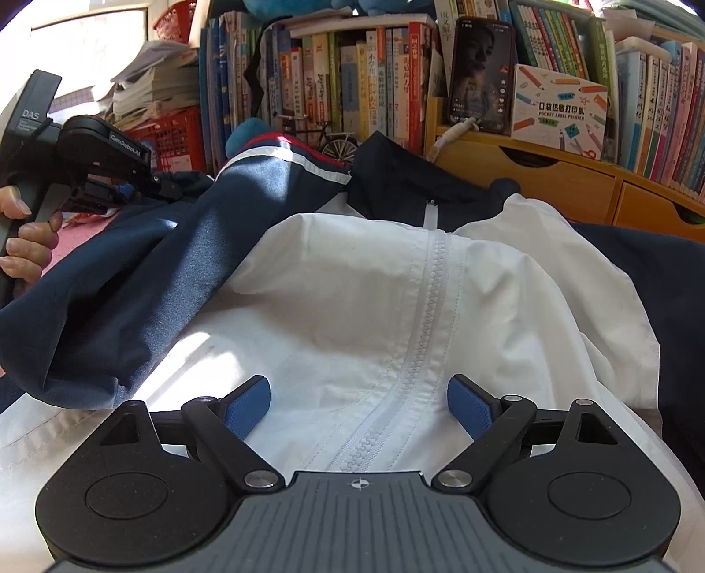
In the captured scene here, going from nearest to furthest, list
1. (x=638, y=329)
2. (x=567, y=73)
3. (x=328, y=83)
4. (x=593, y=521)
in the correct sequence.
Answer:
(x=593, y=521) → (x=638, y=329) → (x=567, y=73) → (x=328, y=83)

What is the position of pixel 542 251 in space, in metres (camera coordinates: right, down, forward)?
(0.127, -0.037, 0.205)

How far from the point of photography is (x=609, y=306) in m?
0.15

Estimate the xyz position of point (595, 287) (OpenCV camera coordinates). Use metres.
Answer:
(0.143, -0.010, 0.163)

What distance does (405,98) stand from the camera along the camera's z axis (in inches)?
14.82

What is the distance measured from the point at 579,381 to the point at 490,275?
0.07m

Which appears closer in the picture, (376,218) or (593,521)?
(593,521)

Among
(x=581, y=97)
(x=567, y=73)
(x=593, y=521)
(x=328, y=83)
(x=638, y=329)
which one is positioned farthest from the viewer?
(x=328, y=83)

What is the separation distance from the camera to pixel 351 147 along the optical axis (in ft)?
1.41

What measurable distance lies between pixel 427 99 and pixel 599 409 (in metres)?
0.39

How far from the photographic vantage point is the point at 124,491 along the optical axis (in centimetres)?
4.3

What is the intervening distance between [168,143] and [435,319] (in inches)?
23.32

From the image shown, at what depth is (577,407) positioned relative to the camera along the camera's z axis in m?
0.08

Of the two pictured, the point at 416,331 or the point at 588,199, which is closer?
the point at 416,331

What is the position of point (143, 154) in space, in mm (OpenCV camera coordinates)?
(-178, -122, 209)

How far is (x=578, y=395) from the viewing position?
0.11 metres

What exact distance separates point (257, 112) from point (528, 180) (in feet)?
1.28

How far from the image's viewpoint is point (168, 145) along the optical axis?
0.49 metres

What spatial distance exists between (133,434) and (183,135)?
56.6 cm

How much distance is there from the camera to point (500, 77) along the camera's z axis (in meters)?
0.32

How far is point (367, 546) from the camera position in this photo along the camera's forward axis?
40 millimetres

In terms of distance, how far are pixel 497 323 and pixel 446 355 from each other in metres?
0.04

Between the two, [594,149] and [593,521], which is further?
[594,149]
